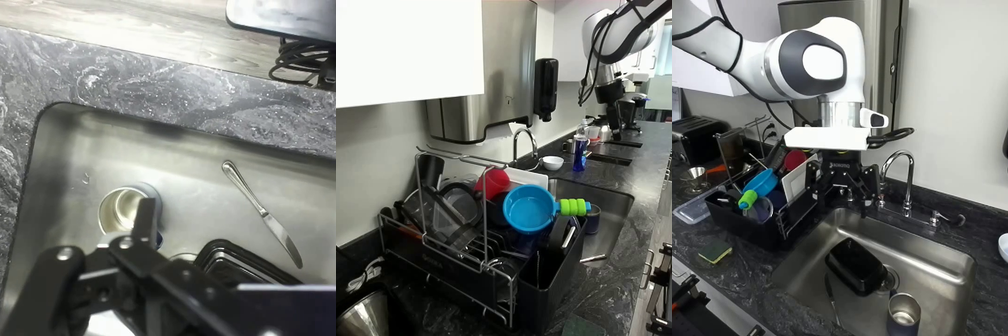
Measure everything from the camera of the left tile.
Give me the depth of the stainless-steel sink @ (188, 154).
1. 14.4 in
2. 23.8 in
2.
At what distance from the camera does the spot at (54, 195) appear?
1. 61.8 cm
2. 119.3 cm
1.
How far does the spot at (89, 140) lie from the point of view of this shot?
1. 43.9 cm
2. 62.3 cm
2.
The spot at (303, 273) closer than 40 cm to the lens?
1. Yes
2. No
2.
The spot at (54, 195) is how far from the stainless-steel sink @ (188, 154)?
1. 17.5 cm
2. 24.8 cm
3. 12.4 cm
2.
